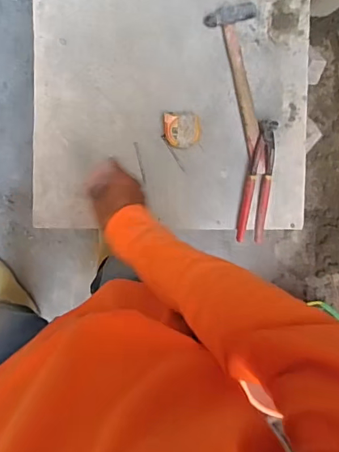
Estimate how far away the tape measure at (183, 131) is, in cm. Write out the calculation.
Endpoints: (161, 131), (201, 131)
Actual size: about 7.1 cm
Size in the image = 201 - 161 = 40 px
Focal length: about 450 px
Depth = focal length * actual size / size in the image = 450 * 7.1 / 40 = 79.9 cm
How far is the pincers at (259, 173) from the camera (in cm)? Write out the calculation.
Endpoints: (265, 120), (243, 240)
Actual size: about 22.2 cm
Size in the image = sqrt((265 - 243)^2 + (240 - 120)^2) = 122 px
Depth = focal length * actual size / size in the image = 450 * 22.2 / 122 = 81.9 cm
